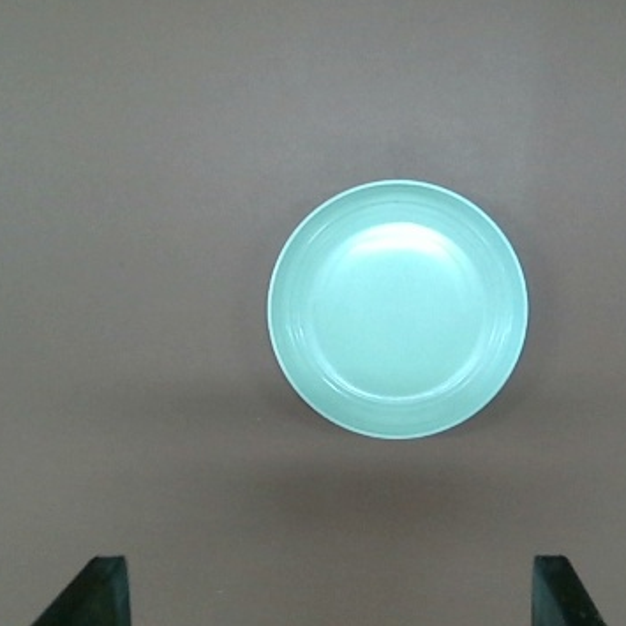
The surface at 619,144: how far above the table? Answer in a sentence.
The surface at 619,144 is 0 millimeters above the table.

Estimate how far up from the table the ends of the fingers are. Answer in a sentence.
The fingertips are 386 millimeters off the table.

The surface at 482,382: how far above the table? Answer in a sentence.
The surface at 482,382 is 19 millimeters above the table.

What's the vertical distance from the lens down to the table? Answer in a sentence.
The camera is 544 millimeters above the table.

